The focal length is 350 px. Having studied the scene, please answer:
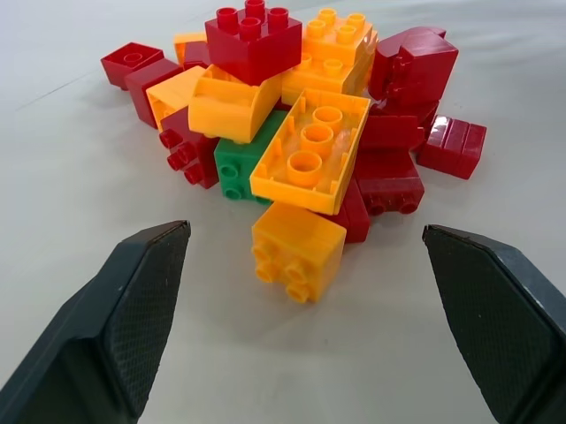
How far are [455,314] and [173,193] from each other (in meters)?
0.14

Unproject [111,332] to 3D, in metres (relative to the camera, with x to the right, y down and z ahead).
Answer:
(-0.029, 0.020, 0.058)

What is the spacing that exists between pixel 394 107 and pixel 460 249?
0.388ft

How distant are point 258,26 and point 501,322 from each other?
4.97 inches

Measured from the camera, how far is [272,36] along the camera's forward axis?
0.14m

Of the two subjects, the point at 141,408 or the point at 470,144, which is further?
the point at 470,144

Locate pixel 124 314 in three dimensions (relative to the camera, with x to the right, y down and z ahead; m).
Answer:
(-0.028, 0.018, 0.061)

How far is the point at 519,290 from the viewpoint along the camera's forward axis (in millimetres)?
64

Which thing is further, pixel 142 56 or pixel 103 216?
pixel 142 56

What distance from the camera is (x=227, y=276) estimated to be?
0.466 feet

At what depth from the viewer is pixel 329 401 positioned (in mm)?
110

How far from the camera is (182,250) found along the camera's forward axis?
0.310ft

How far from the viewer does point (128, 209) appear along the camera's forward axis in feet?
0.56

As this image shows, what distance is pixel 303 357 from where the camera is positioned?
0.12m

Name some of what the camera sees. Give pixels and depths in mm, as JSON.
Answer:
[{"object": "small yellow cube", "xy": [295, 250], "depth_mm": 123}, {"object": "red brick", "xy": [190, 155], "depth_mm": 162}, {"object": "long yellow brick", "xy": [310, 153], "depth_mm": 123}]

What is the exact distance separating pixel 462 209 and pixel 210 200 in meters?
0.12

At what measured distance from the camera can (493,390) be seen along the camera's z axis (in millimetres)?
70

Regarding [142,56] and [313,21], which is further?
[142,56]
